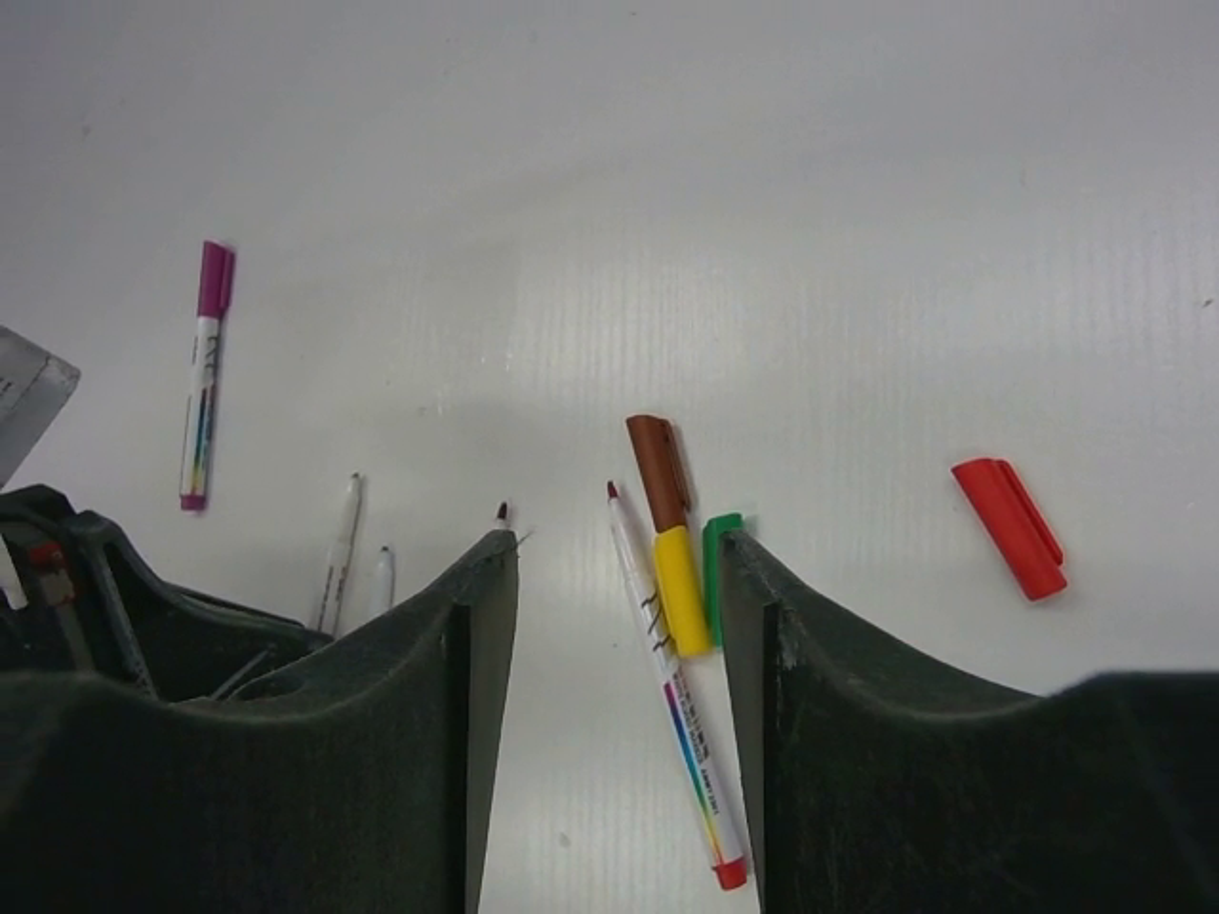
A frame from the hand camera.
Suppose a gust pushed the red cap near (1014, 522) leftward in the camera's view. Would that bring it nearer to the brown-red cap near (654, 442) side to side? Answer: yes
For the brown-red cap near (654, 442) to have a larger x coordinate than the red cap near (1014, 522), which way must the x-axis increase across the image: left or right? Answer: left
